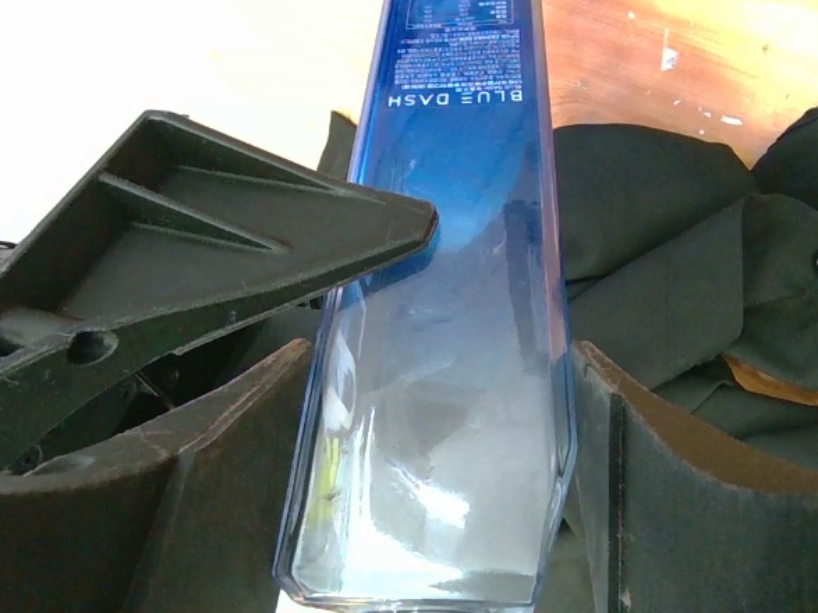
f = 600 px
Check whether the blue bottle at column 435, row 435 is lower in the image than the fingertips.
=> Yes.
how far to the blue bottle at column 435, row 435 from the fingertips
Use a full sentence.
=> The gap between the jaw tips and the blue bottle at column 435, row 435 is about 0.027 meters.
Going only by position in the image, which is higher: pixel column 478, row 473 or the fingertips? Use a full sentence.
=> In the image, the fingertips appear higher than pixel column 478, row 473.
